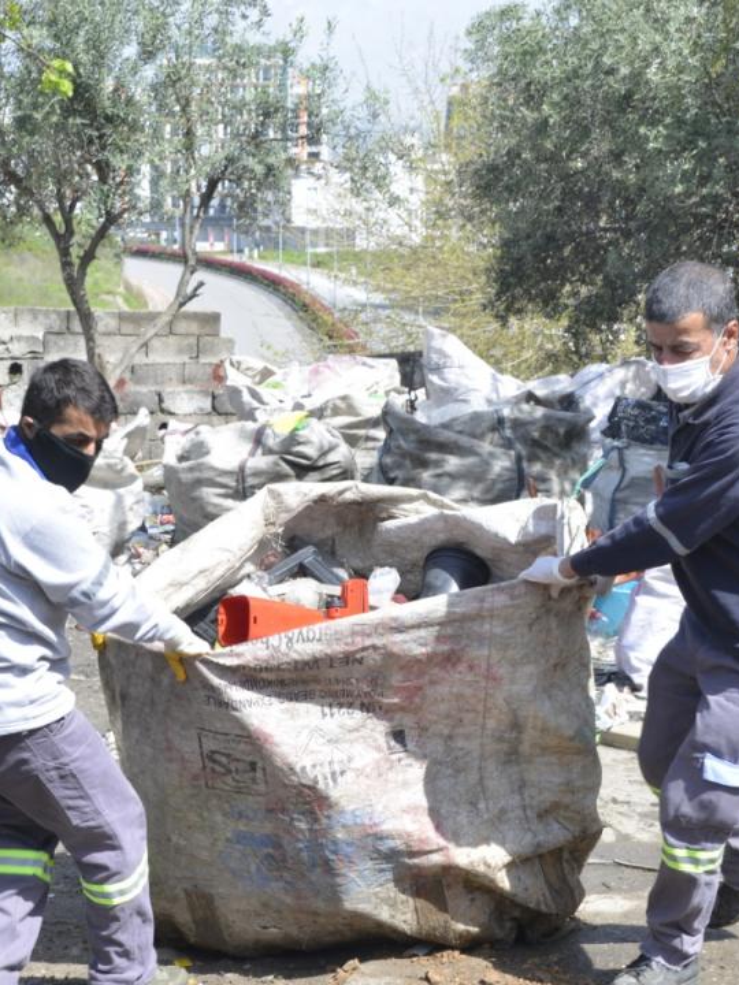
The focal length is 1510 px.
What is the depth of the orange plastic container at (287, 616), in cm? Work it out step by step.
Opposite edges: (216, 623), (368, 595)
Real size ≈ 37.7 cm
Size in pixels = √((368 - 216)² + (623 - 595)²) = 155 px
Depth = focal length · real size / size in pixels = 1510 · 37.7 / 155 = 367.3 cm
